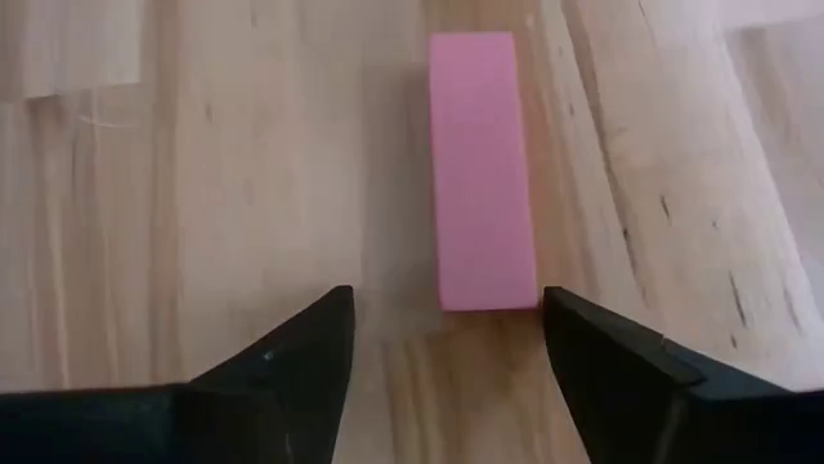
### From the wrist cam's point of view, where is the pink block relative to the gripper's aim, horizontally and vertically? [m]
0.004 m to the right and 0.038 m up should do it.

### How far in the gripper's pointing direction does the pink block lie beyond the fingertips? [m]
Close to 0.008 m.

